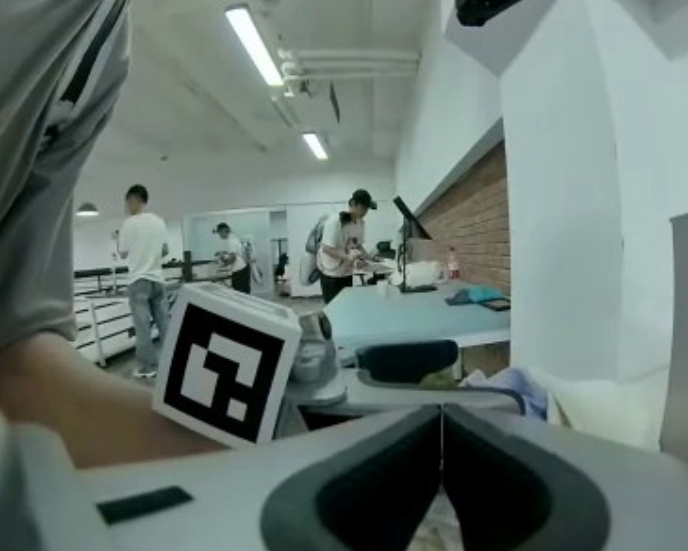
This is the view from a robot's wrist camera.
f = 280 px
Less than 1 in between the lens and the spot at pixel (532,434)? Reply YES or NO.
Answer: NO
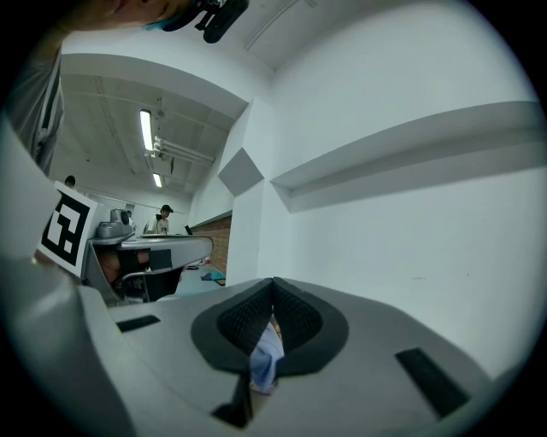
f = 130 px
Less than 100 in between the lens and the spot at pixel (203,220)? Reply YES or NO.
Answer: YES
